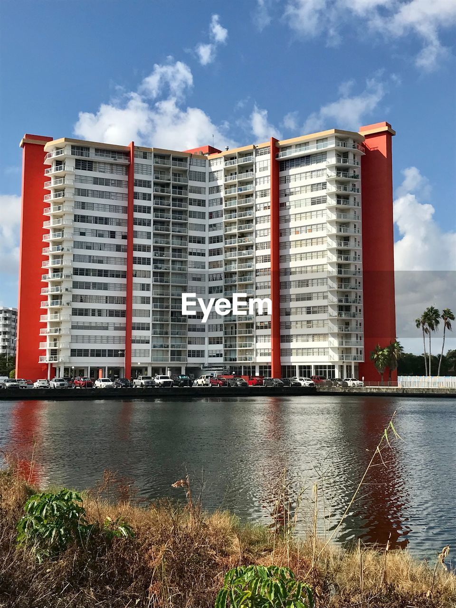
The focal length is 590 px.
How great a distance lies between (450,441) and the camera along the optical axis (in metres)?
35.9

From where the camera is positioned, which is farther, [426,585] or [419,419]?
[419,419]

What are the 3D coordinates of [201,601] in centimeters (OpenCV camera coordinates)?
(-32, 361, 713)

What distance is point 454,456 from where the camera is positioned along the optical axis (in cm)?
2966

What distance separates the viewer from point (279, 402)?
7888cm

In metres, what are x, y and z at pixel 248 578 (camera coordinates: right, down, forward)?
(0.21, 2.75, 5.89)

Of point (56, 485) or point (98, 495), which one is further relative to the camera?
point (56, 485)

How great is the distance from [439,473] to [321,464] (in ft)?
16.2

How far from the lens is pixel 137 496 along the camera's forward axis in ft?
60.8

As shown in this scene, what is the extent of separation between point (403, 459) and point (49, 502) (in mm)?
23404

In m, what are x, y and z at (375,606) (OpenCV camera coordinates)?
(1.91, 3.90, 7.57)

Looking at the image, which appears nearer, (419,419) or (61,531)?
(61,531)

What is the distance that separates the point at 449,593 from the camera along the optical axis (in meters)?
8.87

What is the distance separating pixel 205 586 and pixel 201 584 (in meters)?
0.07

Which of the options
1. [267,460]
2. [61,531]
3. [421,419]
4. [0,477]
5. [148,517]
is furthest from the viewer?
[421,419]

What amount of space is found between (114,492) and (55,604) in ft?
40.4

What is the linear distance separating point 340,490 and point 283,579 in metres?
15.3

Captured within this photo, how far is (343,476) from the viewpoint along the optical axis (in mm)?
23391

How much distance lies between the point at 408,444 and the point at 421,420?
18.6 meters

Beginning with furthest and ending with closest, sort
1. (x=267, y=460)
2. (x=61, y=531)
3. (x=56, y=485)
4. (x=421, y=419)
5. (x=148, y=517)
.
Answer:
(x=421, y=419) → (x=267, y=460) → (x=56, y=485) → (x=148, y=517) → (x=61, y=531)

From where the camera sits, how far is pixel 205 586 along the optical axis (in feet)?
25.7

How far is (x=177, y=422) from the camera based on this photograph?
48094 mm

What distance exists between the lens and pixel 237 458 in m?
27.9
